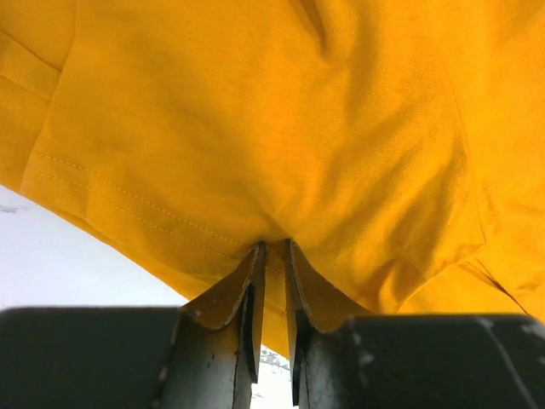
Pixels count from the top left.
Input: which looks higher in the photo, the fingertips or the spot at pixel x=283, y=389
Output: In the photo, the fingertips appear higher than the spot at pixel x=283, y=389.
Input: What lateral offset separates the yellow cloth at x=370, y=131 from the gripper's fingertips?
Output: The sideways correction needed to align the end effector with the yellow cloth is 3.6 cm to the right.
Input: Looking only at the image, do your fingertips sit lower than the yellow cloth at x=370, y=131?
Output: Yes.
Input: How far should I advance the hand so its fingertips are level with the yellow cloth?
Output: The yellow cloth lies ahead of the gripper tips, along the gripper axis, by 1.8 cm.
